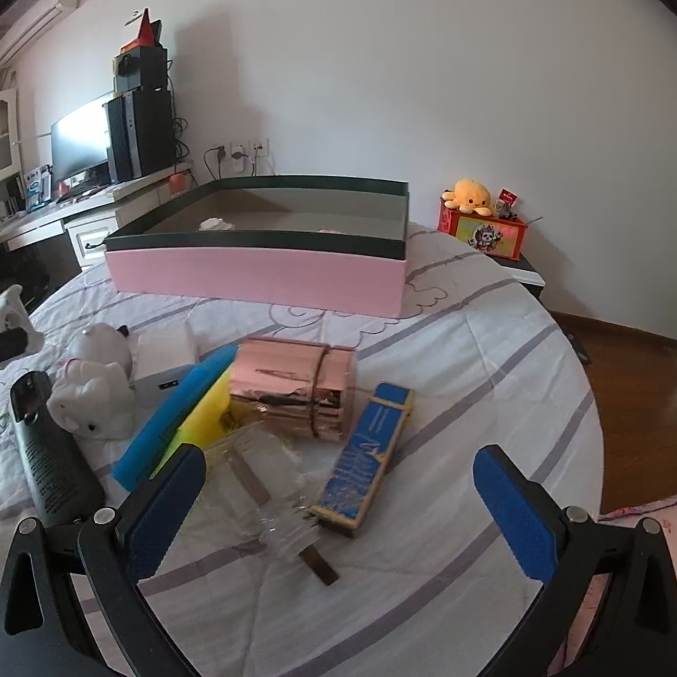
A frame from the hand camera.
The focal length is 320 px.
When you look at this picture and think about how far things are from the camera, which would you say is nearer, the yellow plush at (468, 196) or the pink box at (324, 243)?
the pink box

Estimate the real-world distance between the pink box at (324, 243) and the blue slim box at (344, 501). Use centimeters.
16.0 centimeters

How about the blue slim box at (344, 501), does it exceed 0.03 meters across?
nope

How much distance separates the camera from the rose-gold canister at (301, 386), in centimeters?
13.1 centimeters

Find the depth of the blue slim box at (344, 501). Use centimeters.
11.5 centimeters

